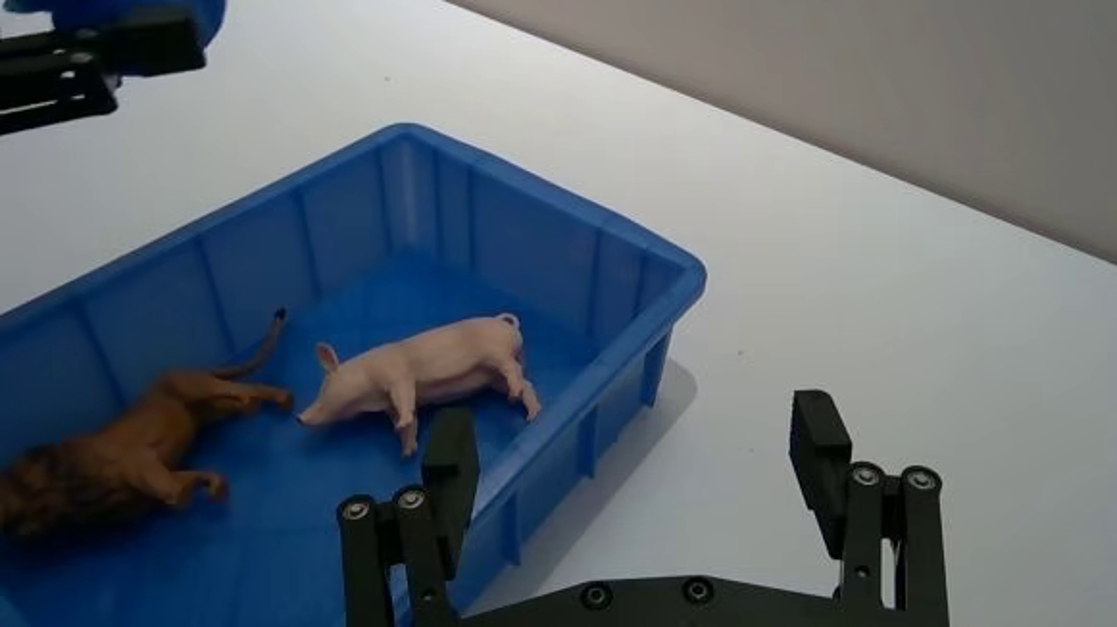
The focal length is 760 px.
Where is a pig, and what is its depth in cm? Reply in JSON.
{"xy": [446, 362], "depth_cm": 31.4}
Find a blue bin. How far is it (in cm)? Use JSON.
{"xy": [412, 231], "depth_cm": 39.9}
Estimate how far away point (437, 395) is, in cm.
31.3
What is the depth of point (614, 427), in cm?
31.3
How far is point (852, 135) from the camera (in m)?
0.534
